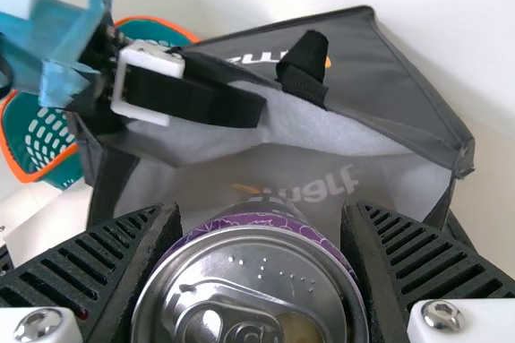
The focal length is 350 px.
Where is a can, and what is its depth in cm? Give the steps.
Position in the image: (249, 314)
Edges: (139, 299), (361, 299)
Apparent span = 361 - 139 = 222 px
Actual span: about 5.0 cm
Depth = focal length * actual span / apparent span = 350 * 5.0 / 222 = 7.9 cm
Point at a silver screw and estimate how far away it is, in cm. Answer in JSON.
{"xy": [441, 314], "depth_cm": 6.2}
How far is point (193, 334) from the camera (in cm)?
7.6
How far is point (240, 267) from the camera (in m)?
0.082
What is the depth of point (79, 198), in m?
0.561
